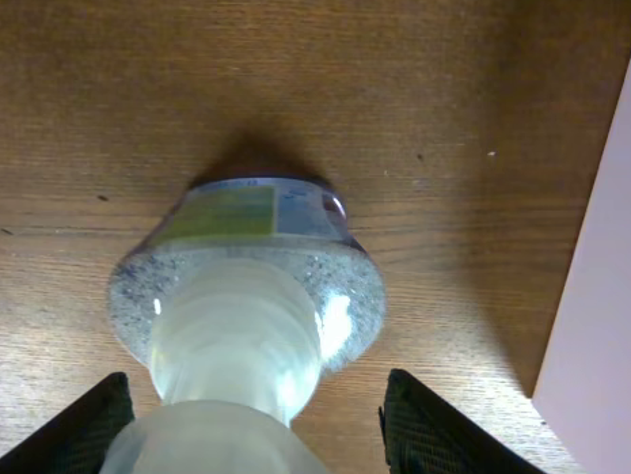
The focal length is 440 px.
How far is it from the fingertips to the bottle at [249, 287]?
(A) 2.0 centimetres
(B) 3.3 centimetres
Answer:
B
